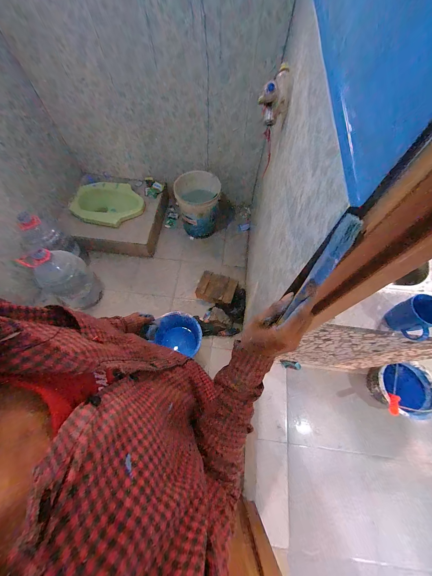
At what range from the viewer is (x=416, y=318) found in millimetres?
590

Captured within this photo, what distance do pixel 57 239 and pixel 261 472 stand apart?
5.443 ft

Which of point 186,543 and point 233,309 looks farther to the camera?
point 233,309

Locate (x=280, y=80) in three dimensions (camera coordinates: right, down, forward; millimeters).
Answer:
(204, -658, 685)

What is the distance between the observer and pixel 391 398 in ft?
3.451

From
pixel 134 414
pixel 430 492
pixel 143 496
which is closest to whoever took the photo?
pixel 143 496

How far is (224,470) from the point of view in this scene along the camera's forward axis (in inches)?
11.76

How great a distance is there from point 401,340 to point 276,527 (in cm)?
100.7

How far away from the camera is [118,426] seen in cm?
17.7

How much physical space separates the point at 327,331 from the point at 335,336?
0.174 feet

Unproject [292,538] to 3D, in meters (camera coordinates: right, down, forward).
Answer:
(0.343, 1.124, 0.969)

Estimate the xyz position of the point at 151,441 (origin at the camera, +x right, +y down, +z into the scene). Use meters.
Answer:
(-0.059, 0.141, 0.198)

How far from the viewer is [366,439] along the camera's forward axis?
116.0 cm

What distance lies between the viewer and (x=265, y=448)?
1.153m

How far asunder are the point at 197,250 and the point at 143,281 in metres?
0.442

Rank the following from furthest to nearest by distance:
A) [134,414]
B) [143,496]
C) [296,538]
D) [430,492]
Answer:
[430,492] > [296,538] > [134,414] > [143,496]

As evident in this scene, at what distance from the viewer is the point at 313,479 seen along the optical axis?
109.5cm

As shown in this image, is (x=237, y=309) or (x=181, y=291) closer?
(x=237, y=309)

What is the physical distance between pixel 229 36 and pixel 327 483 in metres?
1.893

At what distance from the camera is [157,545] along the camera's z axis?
148 mm

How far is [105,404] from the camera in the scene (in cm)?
18.4

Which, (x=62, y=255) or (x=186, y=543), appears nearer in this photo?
(x=186, y=543)

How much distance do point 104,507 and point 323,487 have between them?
137.8 centimetres
